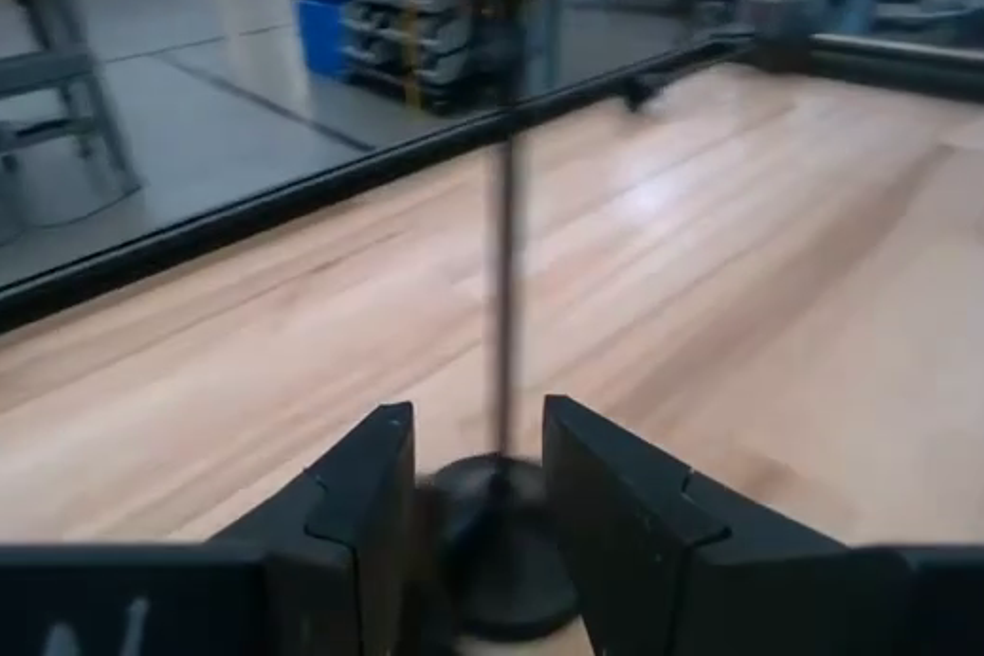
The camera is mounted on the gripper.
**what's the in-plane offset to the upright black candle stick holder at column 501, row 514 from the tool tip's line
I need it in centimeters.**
Right by 1.6 centimeters and down by 8.0 centimeters

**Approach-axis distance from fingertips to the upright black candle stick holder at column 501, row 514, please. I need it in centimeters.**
~7.9 centimeters

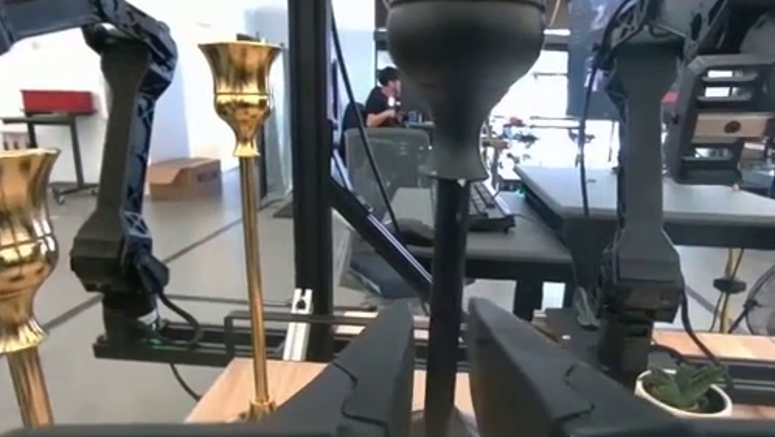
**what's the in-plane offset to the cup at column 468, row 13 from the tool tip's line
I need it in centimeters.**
Right by 0.1 centimeters and up by 6.0 centimeters

